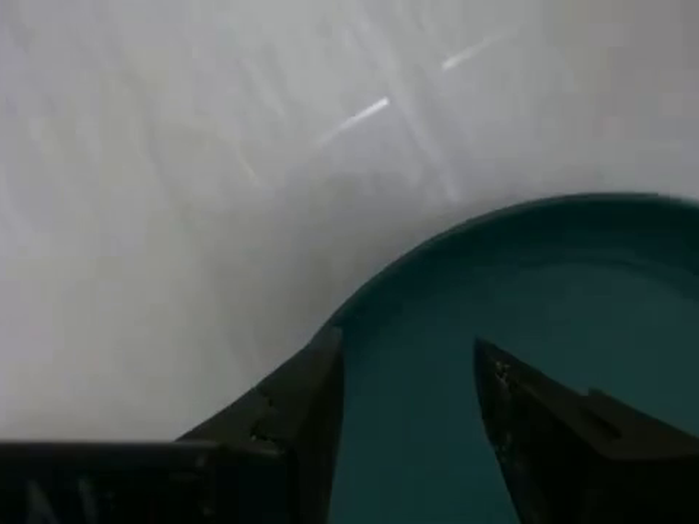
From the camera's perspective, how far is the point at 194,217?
0.151 meters

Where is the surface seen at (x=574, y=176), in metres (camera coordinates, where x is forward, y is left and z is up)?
(0.150, -0.072, 0.027)

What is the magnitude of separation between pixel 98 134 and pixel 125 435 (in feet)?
0.327

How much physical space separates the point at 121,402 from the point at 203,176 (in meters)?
0.081

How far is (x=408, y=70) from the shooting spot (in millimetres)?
146

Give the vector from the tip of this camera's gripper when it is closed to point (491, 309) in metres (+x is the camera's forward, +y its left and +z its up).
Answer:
(0.042, -0.033, 0.004)

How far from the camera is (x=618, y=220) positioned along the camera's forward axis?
14.7 centimetres

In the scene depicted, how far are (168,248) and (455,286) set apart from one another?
0.303 ft

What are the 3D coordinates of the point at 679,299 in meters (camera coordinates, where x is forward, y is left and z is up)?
(0.153, -0.108, -0.012)

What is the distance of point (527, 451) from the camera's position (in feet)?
0.254

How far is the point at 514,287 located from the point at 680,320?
58mm

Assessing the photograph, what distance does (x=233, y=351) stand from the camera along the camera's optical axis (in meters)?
0.157

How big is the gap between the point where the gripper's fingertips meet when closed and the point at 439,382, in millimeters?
51

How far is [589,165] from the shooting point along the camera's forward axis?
5.87 inches

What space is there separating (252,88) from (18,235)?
0.088 meters

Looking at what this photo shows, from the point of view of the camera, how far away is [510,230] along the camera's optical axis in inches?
5.80

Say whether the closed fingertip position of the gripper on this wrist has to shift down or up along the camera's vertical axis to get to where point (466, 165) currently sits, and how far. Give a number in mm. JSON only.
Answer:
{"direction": "up", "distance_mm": 50}

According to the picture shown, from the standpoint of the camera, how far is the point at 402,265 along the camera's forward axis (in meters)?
0.148

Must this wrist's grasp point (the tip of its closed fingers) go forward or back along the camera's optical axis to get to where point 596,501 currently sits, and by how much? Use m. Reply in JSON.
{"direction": "back", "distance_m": 0.050}

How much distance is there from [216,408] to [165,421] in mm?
18

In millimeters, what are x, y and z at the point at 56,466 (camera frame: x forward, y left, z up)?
(37, 23, -16)

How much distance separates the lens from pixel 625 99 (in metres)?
0.147
